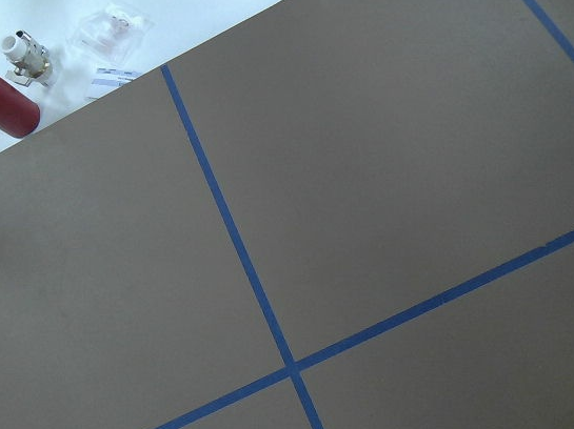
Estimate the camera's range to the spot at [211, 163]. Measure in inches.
22.2

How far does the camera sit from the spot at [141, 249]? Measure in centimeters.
54.9

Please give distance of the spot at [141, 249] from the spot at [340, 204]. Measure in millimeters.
229

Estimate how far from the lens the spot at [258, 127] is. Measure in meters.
0.565

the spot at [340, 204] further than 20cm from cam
Yes

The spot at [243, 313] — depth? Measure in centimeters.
50.8

